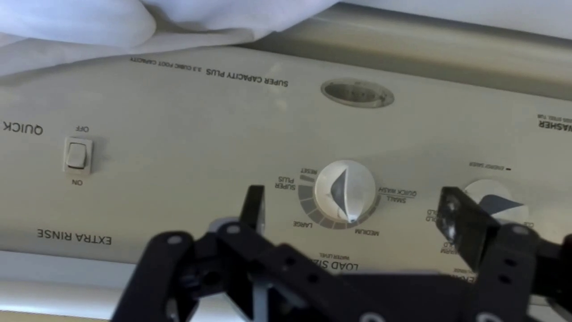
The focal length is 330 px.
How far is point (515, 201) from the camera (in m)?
0.226
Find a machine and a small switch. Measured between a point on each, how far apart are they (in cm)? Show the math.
Machine: pixel (144, 135), depth ≈ 20.5 cm
Small switch: pixel (76, 151), depth ≈ 20.1 cm
Difference across the image ≈ 4.0 cm
Depth difference = 20.5 - 20.1 = 0.4 cm
Straight-line distance = sqrt(difference across the image^2 + depth difference^2) = sqrt(4.0^2 + 0.4^2) = 4.0 cm
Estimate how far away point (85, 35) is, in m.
0.174
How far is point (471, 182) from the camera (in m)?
0.224
